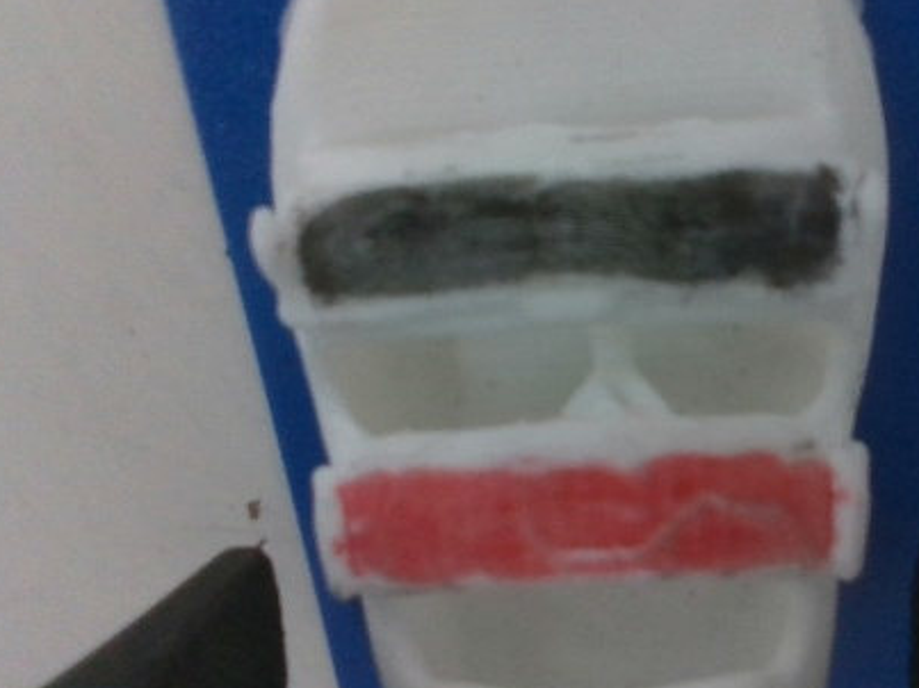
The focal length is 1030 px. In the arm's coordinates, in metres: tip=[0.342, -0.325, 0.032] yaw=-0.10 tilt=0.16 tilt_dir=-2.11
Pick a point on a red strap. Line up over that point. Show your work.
Red strap: pixel (594, 554)
Spot straight below the gripper: (616, 490)
Gap right in the image ≈ 0.000 m
Gap up in the image ≈ 0.023 m, after correcting for the viewing angle (in raw pixels, the point is below the landing spot)
Image right, in the arm's axes = (cos(yaw), sin(yaw)) = (cos(-0.10), sin(-0.10)) = (0.995, -0.100)
Image up, in the arm's axes = (-sin(yaw), cos(yaw)) = (0.100, 0.995)
Move = gap right × image right + gap up × image up = 0.000 × (0.995, -0.100) + 0.023 × (0.100, 0.995) = (0.002, 0.023) m
New position = tip + move = (0.342, -0.325) + (0.002, 0.023) = (0.344, -0.302) m
Length of the move = √(0.002² + 0.023²) = 0.023 m
Lined up already (within 0.02 m)? 0.023 ≥ 0.02, so no
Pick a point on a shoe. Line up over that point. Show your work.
Shoe: pixel (571, 235)
Spot straight below the gripper: (616, 490)
Gap right in the image ≈ -0.002 m
Gap up in the image ≈ 0.050 m
Image right, in the arm's axes = (cos(yaw), sin(yaw)) = (cos(-0.10), sin(-0.10)) = (0.995, -0.100)
Image up, in the arm's axes = (-sin(yaw), cos(yaw)) = (0.100, 0.995)
Move = gap right × image right + gap up × image up = -0.002 × (0.995, -0.100) + 0.050 × (0.100, 0.995) = (0.003, 0.050) m
New position = tip + move = (0.342, -0.325) + (0.003, 0.050) = (0.345, -0.275) m
Length of the move = √(0.003² + 0.050²) = 0.050 m
Lined up already (within 0.02 m)? 0.050 ≥ 0.02, so no
